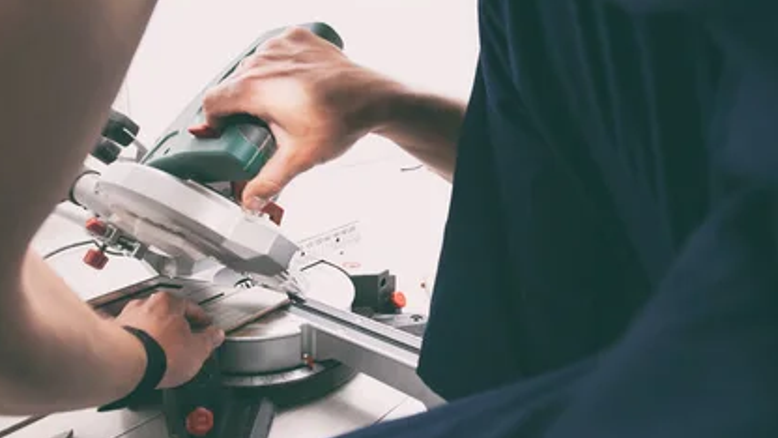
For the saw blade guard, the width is 9.0 cm.
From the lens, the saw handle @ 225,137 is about 80.4 cm away.
